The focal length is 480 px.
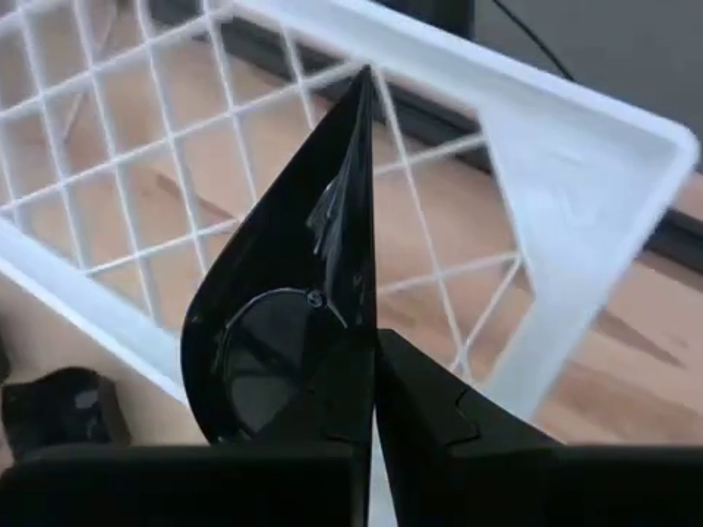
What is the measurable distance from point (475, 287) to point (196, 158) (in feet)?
0.694

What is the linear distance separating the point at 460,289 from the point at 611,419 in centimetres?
11.3

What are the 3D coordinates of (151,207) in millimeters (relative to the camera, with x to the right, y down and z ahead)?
(-149, -42, 346)

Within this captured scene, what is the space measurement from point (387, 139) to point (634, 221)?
0.193 metres

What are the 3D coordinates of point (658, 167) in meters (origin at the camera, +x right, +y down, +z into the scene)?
(0.080, -0.025, 0.127)

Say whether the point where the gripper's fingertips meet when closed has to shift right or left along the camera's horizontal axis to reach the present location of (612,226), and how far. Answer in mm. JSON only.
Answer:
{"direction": "right", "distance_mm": 66}

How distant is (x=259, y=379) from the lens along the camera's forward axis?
11.2 cm

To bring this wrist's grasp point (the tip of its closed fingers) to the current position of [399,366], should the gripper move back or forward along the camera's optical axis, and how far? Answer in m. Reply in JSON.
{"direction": "back", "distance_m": 0.025}

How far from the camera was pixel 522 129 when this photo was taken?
0.141m

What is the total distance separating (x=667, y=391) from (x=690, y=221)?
0.096m

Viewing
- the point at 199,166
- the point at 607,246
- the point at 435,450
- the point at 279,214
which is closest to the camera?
the point at 435,450

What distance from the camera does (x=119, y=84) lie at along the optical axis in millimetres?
354

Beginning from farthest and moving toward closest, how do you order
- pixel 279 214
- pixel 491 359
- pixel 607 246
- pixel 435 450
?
pixel 491 359, pixel 607 246, pixel 279 214, pixel 435 450

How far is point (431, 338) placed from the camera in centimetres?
29.7

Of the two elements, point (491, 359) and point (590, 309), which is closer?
point (590, 309)

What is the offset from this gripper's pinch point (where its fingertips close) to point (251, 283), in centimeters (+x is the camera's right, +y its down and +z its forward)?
(-2.9, -1.4, 0.1)

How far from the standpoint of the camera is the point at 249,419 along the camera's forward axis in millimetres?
112

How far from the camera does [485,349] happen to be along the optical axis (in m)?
0.291

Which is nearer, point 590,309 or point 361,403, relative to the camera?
point 361,403

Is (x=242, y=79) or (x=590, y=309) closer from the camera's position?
(x=590, y=309)

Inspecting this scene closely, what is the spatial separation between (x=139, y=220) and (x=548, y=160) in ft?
0.988

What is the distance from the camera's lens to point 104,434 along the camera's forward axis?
31.5 cm

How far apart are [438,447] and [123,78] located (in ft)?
1.257

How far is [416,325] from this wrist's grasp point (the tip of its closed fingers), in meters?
0.194

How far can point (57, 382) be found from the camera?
320 mm

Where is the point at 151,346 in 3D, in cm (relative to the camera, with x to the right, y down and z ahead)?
(-7.1, 2.9, 16.4)

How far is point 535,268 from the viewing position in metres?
0.140
